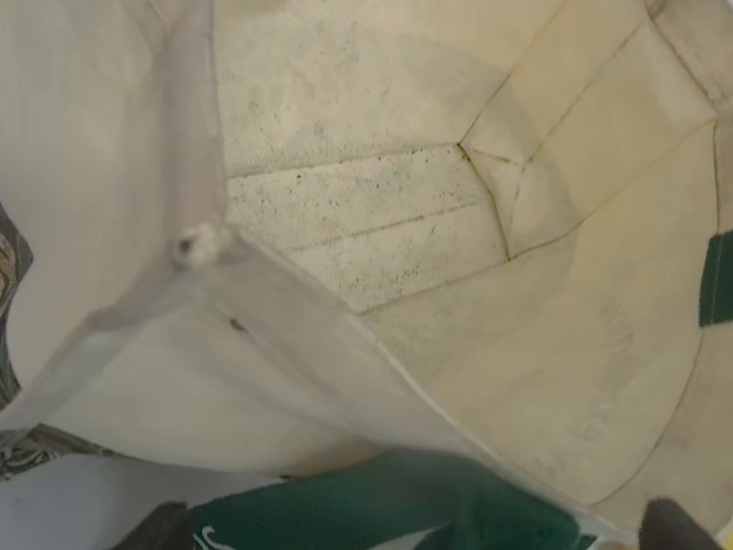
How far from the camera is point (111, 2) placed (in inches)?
5.00

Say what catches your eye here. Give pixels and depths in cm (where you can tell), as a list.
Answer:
- tote (65, 38): 14.5 cm
- handle (323, 527)

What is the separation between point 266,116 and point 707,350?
262 millimetres

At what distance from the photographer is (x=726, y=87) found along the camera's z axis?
0.222m

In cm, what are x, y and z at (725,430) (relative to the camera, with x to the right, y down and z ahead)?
(12.3, 4.9, 18.3)

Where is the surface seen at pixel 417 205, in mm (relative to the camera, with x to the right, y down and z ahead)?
(38, -49, 396)

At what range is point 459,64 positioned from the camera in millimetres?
359

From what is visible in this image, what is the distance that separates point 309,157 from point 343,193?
0.032 meters

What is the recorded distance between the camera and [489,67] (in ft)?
1.178

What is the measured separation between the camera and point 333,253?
0.358m

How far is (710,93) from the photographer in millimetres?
229

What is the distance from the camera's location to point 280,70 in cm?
32.5

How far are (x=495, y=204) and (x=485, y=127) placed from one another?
5.4cm

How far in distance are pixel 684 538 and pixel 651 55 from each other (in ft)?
0.778

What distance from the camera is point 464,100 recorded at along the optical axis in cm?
38.5
